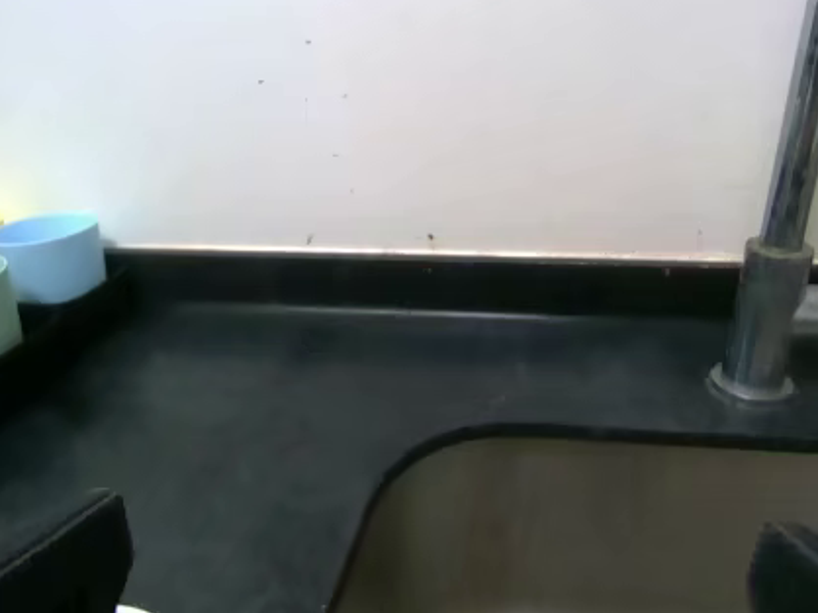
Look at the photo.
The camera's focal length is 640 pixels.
Prompt: Suppose a camera move to centre the faucet located at 783,308 is too small. Which side of centre will the faucet located at 783,308 still be on, left or right?
(1) right
(2) left
Response: 1

Prompt: Is the faucet located at 783,308 most distant from the right or left edge of the photo?
(1) right
(2) left
Response: 2

